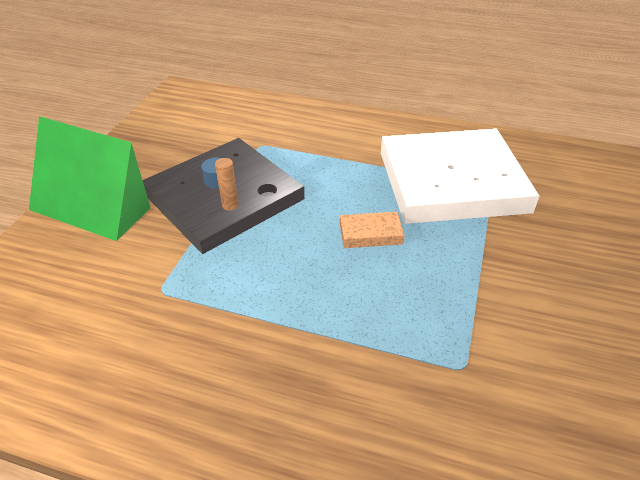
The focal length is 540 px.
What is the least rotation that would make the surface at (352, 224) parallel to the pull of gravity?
90°
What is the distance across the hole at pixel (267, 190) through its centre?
2.4 cm
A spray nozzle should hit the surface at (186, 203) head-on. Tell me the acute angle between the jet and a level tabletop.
90°
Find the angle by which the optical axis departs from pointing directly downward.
46°
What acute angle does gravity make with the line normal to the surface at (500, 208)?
90°
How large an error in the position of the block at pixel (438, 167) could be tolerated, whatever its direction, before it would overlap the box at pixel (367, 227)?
0.8 cm
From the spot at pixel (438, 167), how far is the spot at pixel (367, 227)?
13.7 cm
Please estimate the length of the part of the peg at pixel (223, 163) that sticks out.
6.1 cm
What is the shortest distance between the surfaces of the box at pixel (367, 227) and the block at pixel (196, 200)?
6.4 cm
